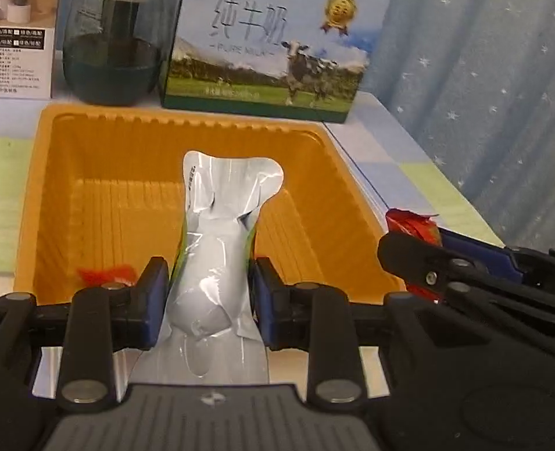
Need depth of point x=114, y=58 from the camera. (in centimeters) ~44 centimeters
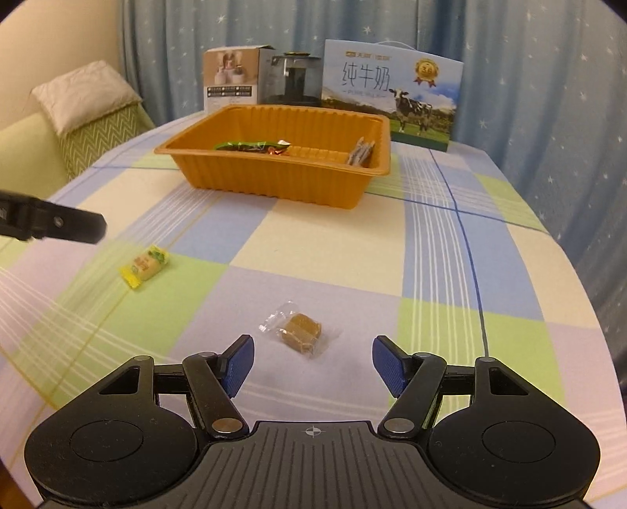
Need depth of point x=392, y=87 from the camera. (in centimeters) ~48 centimeters
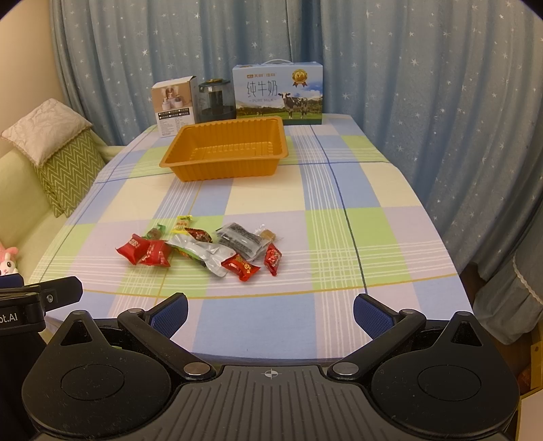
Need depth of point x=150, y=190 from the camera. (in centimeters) ~54 centimeters
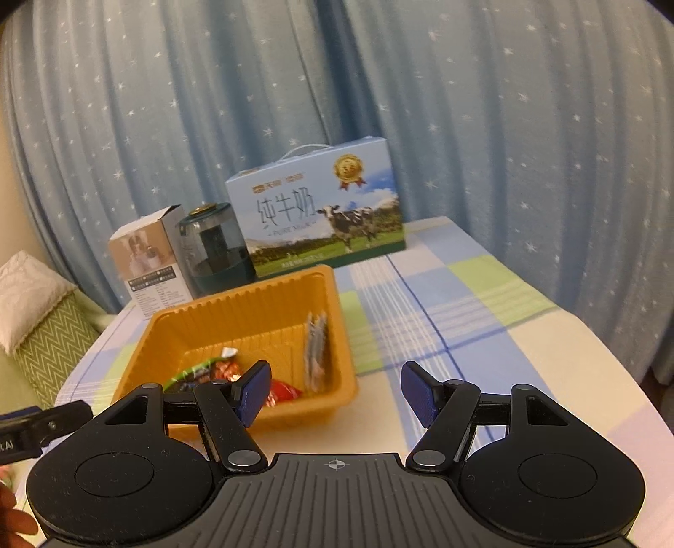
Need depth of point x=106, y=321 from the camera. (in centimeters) ~107 centimeters
